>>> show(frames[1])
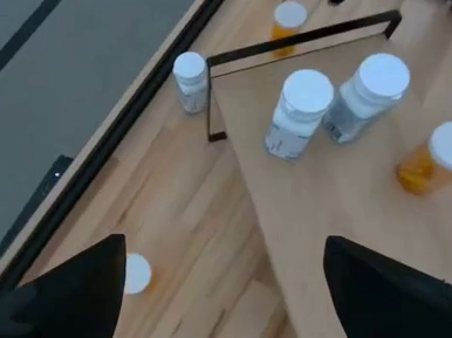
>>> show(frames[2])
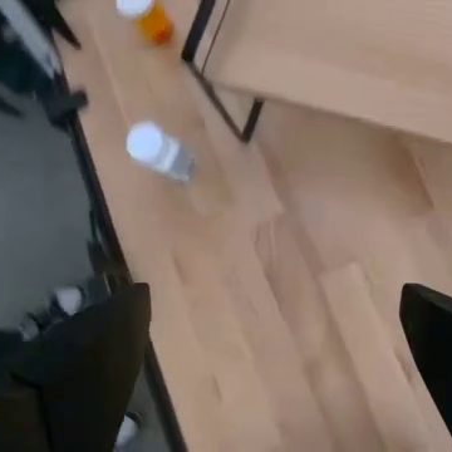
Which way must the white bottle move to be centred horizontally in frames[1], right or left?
Left
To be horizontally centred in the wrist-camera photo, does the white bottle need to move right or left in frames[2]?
Right
